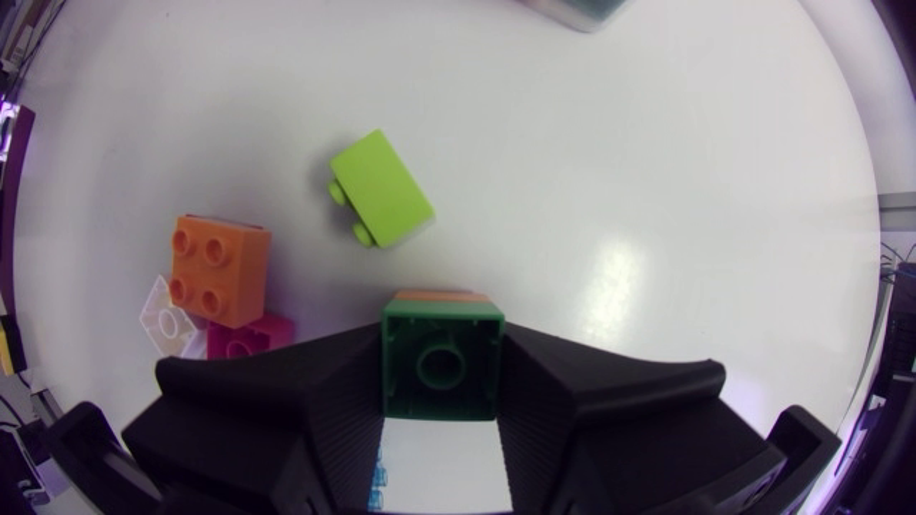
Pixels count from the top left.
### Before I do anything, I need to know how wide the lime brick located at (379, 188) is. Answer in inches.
0.8 inches

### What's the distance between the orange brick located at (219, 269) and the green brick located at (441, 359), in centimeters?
7.4 centimeters

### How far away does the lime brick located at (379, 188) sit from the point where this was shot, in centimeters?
9.1 centimeters

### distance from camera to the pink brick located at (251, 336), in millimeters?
104 millimeters

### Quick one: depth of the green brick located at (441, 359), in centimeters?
9.1 centimeters

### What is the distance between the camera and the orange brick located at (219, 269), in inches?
3.3 inches

